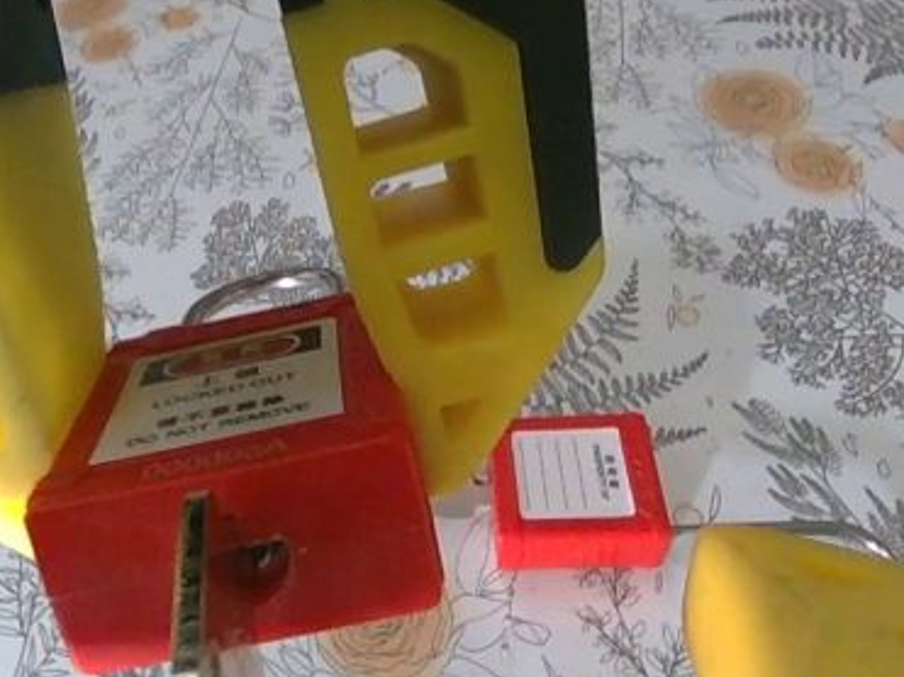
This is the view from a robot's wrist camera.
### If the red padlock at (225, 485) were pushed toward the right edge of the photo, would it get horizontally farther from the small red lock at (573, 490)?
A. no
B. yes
A.

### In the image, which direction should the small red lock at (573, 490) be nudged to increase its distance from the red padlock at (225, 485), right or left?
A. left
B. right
B.

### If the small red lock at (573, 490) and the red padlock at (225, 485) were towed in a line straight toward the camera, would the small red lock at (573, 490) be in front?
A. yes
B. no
B.

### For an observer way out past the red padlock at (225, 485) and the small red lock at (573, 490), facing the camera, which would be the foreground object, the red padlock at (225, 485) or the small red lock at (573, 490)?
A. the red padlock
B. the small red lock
B.

